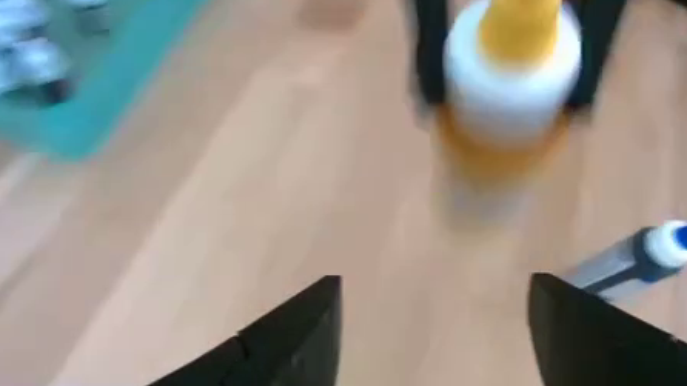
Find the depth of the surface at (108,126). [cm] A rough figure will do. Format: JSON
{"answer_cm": 34}
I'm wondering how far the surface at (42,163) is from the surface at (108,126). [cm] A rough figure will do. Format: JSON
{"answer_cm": 4}
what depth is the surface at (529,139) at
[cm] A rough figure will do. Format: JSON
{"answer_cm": 11}
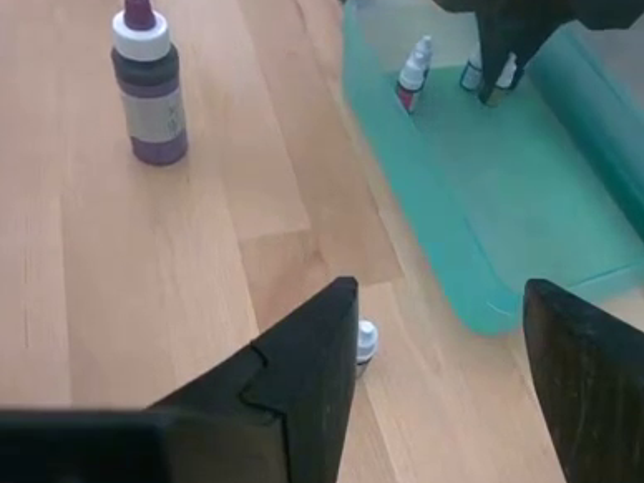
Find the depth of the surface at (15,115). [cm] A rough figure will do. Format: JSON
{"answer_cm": 37}
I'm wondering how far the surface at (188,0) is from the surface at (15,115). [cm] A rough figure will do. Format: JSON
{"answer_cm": 17}
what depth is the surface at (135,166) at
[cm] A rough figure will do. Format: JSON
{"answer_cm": 36}
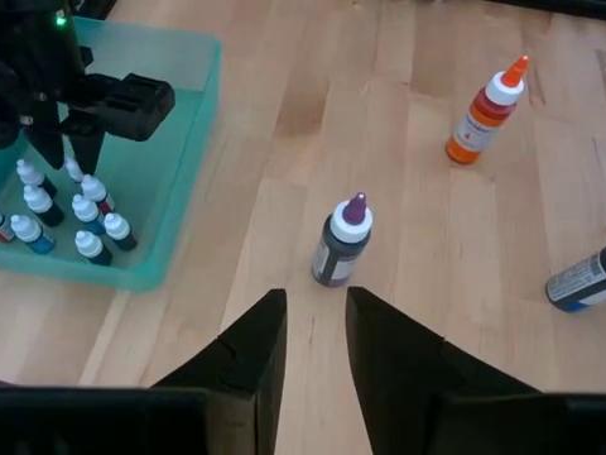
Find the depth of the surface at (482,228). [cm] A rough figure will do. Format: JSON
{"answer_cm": 40}
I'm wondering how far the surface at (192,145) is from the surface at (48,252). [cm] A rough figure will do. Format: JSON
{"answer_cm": 16}
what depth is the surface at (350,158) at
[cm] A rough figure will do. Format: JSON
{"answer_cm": 43}
